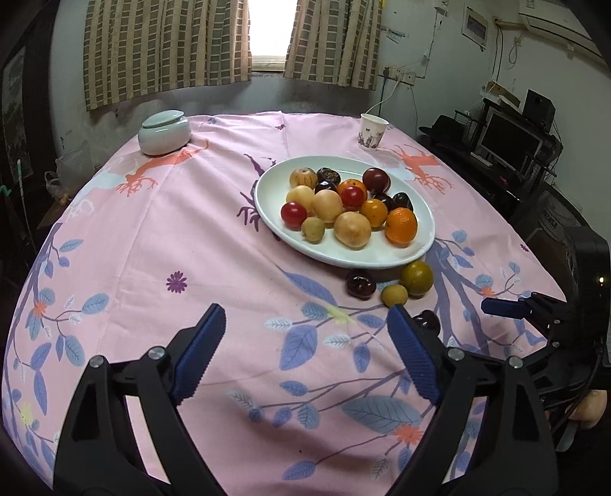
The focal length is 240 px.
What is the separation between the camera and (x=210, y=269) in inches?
9.50

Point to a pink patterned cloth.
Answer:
(153, 248)

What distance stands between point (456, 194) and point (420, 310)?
1.070 ft

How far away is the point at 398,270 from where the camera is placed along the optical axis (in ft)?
0.88

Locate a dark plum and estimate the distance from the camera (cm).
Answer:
(360, 283), 22.8 cm

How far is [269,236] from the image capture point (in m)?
0.28

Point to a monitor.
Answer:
(510, 143)

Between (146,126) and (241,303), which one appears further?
(146,126)

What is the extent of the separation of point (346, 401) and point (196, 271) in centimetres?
19.7

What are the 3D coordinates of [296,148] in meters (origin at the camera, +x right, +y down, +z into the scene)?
(-0.021, -0.212, 0.500)

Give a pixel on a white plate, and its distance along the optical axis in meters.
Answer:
(426, 244), 0.262 meters

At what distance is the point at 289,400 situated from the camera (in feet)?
0.51

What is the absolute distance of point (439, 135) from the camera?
43.39 inches

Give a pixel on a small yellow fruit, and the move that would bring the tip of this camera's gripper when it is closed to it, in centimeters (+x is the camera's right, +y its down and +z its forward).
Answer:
(393,295), offset (9.0, 1.9, 9.1)

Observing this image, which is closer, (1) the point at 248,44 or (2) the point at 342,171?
(2) the point at 342,171

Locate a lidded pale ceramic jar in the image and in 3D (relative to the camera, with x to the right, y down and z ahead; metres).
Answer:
(164, 132), at (-0.313, -0.243, 0.413)

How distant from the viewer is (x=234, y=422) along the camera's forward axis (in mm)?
133

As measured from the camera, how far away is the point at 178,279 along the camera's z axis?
0.740 ft

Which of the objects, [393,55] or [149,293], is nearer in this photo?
[149,293]

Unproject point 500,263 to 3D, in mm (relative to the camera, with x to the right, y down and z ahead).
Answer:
(322, 35, 289)

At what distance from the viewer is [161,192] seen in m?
0.33

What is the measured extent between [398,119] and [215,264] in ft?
4.58

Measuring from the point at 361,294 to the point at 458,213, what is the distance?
29.5 cm
